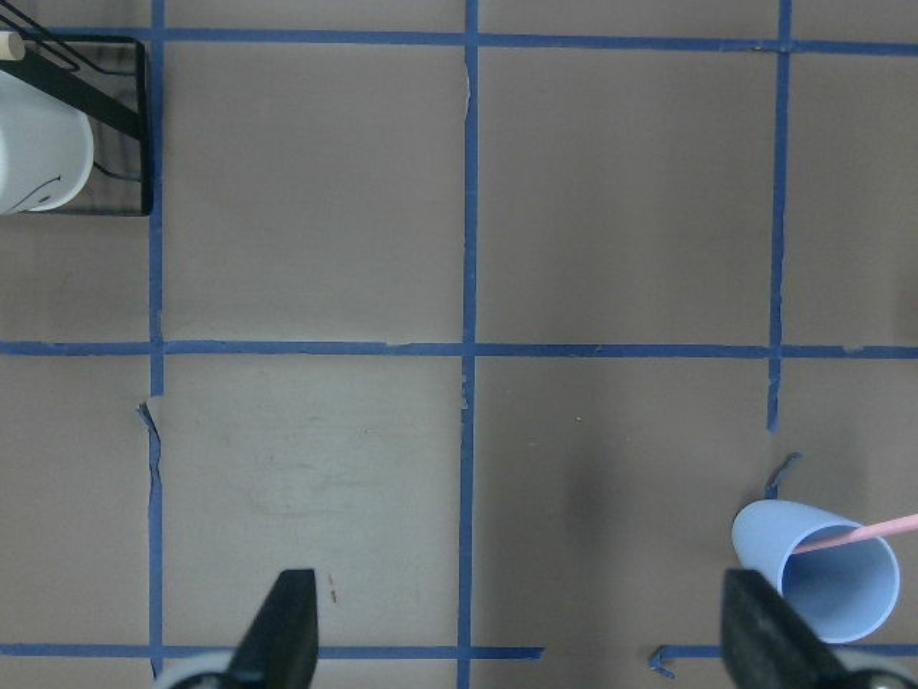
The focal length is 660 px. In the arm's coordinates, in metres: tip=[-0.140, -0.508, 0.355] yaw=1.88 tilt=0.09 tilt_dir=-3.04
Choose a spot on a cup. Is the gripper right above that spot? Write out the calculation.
Cup: pixel (821, 573)
Spot straight below the gripper: (471, 411)
Gap right in the picture ≈ 0.253 m
Gap up in the picture ≈ -0.116 m
Picture right, in the arm's axes = (cos(yaw), sin(yaw)) = (cos(1.88), sin(1.88)) = (-0.304, 0.953)
Picture up, in the arm's axes = (-sin(yaw), cos(yaw)) = (-0.953, -0.304)
Move = gap right × picture right + gap up × picture up = 0.253 × (-0.304, 0.953) + (-0.116) × (-0.953, -0.304) = (0.034, 0.276) m
New position = tip + move = (-0.140, -0.508) + (0.034, 0.276) = (-0.106, -0.232) m
Length of the move = √(0.034² + 0.276²) = 0.278 m
Lined up (within 0.02 m)? 0.278 ≥ 0.02, so no
